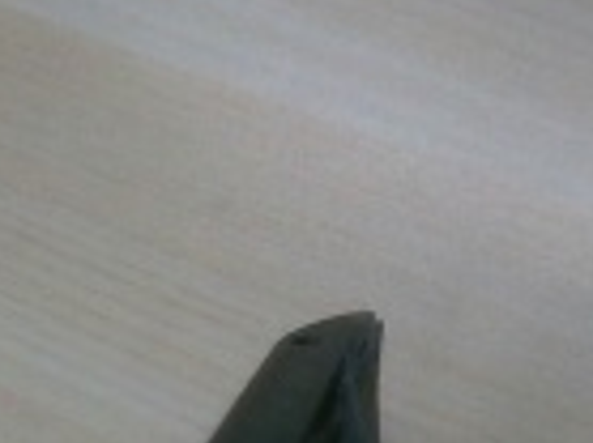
From the camera's point of view, is the spot at pixel (40,368) or the spot at pixel (471,270) farther away? Tell me briefly.
Answer: The more distant is the spot at pixel (40,368).
What distance is the spot at pixel (403,206) from the camera at? Tell me briefly.
Answer: The spot at pixel (403,206) sits about 13.4 cm away.
Work out how far the spot at pixel (113,342) is from the camera's viewpoint. Tell me briefly.
Answer: Maybe 14.5 cm.
how far is the spot at pixel (454,121) from the spot at pixel (40,368) in real life
Tell me briefly.
Answer: approx 7.1 cm
From where this photo was taken, how far away is the spot at pixel (454,74)? Tell me briefly.
Answer: Approximately 13.8 cm.
Does the gap between the lens and the spot at pixel (454,121) exceed 6 cm?
Answer: Yes.
